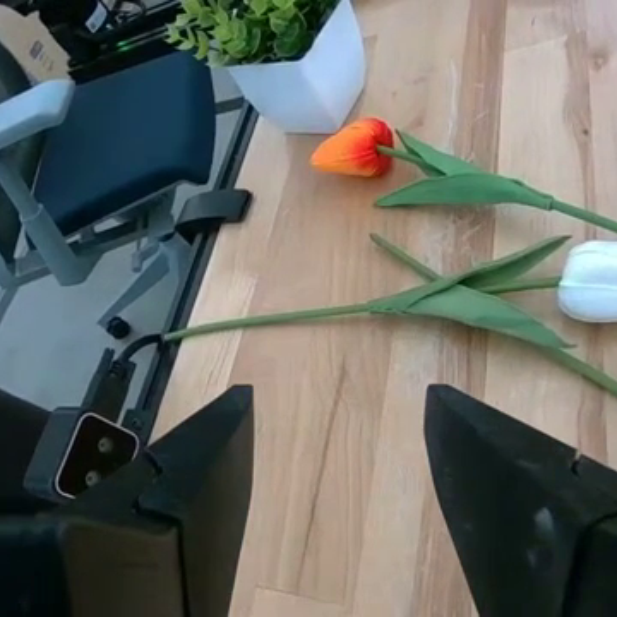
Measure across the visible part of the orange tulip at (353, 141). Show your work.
Actual size ≈ 3.3 cm
Edge pixels: (350, 176), (356, 121)
Size in the image = √((356 - 350)² + (176 - 121)²) = 55 px
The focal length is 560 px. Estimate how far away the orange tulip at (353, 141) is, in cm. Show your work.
Distance from the camera = focal length · actual size / size in the image = 560 · 3.3 / 55 = 33.6 cm
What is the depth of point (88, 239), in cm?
115.7
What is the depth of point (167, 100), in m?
1.131
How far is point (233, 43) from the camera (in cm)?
32.6
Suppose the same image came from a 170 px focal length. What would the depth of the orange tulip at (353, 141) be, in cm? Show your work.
Distance from the camera = focal length · actual size / size in the image = 170 · 3.3 / 55 = 10.2 cm
